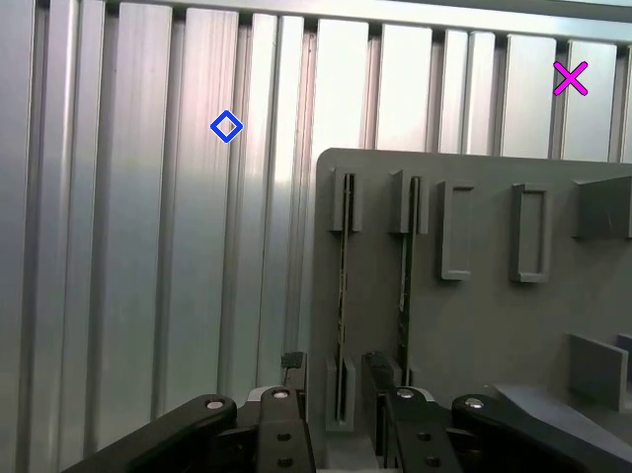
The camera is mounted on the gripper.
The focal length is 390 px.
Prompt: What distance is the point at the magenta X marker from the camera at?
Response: Around 24.3 cm.

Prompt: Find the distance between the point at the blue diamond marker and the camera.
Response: Roughly 23.6 cm from the viewpoint.

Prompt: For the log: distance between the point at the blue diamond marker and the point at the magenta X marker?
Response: It comes to 21.8 cm.

